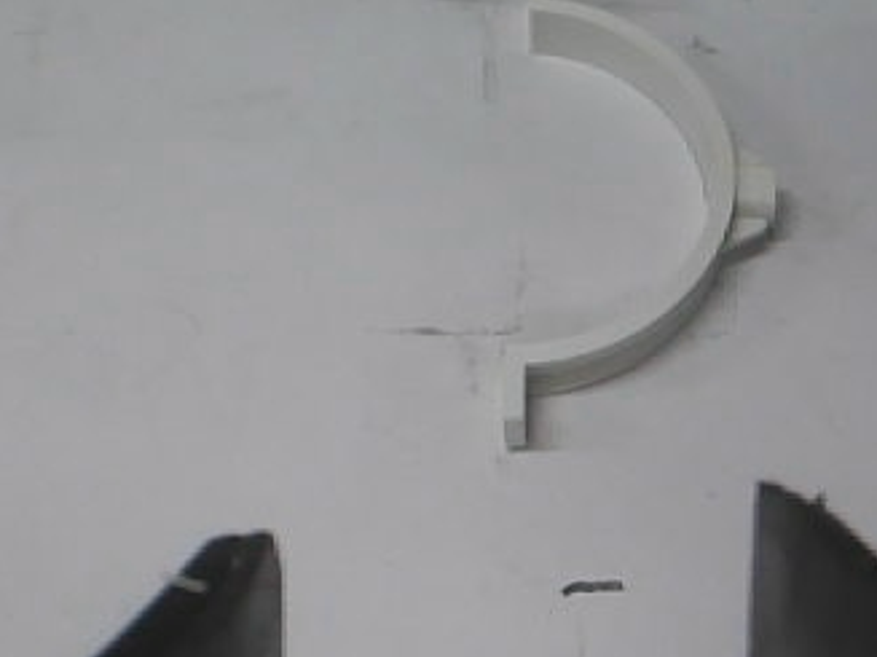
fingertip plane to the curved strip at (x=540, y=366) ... 21.8 centimeters.
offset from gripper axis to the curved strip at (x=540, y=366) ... Right by 0.6 centimeters, then down by 7.7 centimeters.
